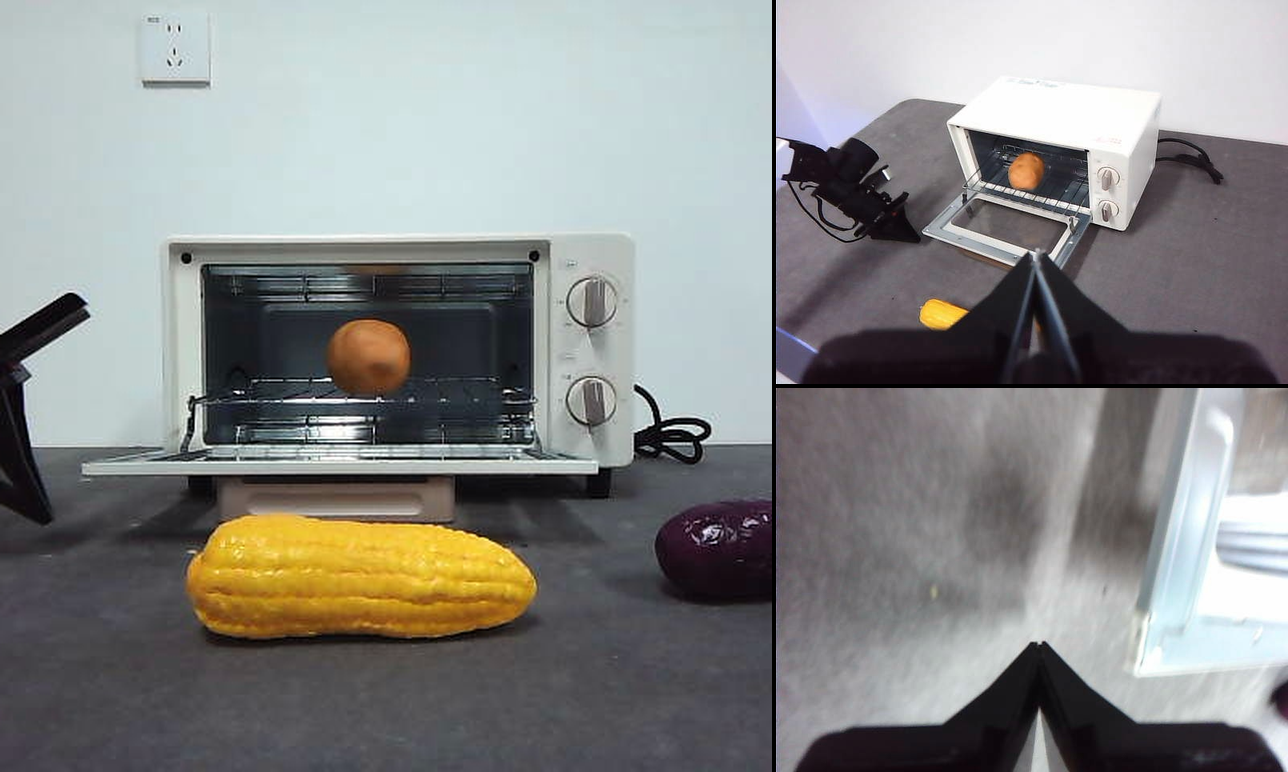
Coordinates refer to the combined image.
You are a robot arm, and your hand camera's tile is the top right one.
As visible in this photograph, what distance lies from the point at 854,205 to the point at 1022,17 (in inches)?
23.71

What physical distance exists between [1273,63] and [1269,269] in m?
0.431

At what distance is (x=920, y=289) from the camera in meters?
0.654

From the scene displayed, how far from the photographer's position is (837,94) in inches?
54.54

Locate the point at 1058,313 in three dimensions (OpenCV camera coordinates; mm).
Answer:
(5, 30, 87)

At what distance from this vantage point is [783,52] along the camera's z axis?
1.352 m

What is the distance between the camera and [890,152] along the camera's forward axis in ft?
3.277

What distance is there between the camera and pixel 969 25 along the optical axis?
98.0 cm

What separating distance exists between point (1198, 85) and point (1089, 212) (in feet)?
1.402

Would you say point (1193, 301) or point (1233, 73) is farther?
point (1233, 73)

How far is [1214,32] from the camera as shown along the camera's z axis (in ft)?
2.477

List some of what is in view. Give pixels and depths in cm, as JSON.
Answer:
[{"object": "oven", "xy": [1080, 112], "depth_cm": 65.9}, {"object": "long yellow corn cob", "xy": [940, 314], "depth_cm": 56.5}, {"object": "potato", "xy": [1026, 169], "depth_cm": 68.2}]

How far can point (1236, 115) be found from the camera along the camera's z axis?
2.789 ft

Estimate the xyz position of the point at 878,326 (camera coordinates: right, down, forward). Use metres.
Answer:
(-0.269, 0.228, 0.608)

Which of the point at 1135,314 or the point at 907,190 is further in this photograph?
the point at 907,190

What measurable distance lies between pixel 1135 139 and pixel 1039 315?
50.7cm

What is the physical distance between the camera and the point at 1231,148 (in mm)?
855

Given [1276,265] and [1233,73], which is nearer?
[1276,265]
